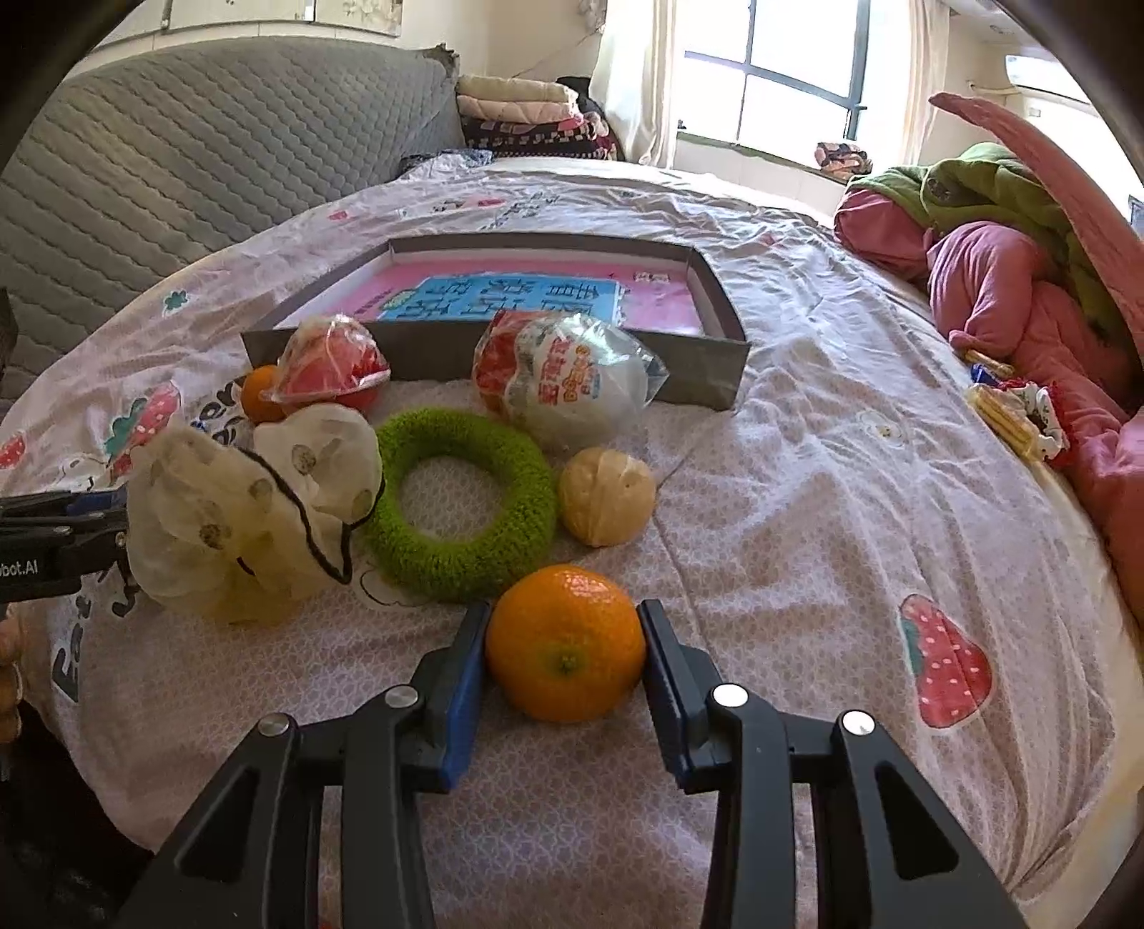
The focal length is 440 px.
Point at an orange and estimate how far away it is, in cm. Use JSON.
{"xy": [565, 649], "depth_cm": 9.1}
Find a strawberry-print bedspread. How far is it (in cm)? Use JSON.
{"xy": [836, 517], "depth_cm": 15.5}
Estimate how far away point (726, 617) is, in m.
0.133
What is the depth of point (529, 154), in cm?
145.9
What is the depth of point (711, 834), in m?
0.086
